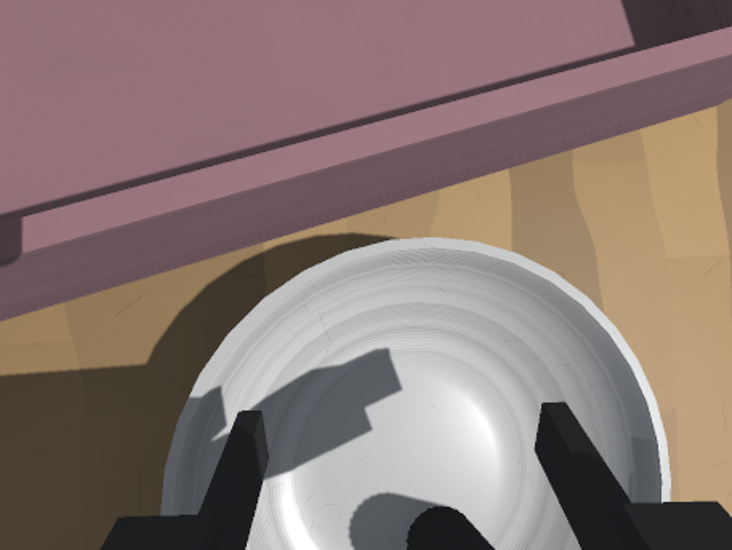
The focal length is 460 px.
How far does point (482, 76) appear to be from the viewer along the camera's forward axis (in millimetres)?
165

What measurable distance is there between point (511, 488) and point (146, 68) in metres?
0.180

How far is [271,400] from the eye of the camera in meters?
0.134

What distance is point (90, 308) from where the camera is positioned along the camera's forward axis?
140 mm

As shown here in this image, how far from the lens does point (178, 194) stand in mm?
92

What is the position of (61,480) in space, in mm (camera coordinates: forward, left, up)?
(133, 92, -62)

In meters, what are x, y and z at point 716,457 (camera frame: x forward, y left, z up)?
(0.167, -0.133, -0.069)

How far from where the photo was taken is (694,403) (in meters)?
0.168

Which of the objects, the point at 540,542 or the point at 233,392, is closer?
the point at 233,392

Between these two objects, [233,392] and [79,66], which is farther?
[79,66]

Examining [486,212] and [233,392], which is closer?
[233,392]

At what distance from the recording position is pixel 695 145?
0.180m

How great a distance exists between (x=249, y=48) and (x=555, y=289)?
12.2cm

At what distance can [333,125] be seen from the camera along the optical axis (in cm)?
15.5

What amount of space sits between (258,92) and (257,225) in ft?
0.173

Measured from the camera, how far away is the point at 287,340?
0.430ft

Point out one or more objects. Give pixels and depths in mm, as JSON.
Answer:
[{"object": "bowl", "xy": [399, 436], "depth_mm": 146}]
